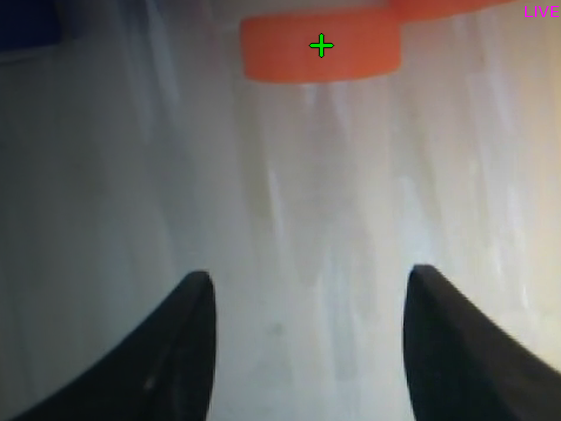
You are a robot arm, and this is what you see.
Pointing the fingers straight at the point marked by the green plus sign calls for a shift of 0 inches to the right and 2 inches up.
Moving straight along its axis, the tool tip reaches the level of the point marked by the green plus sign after 1 inch.
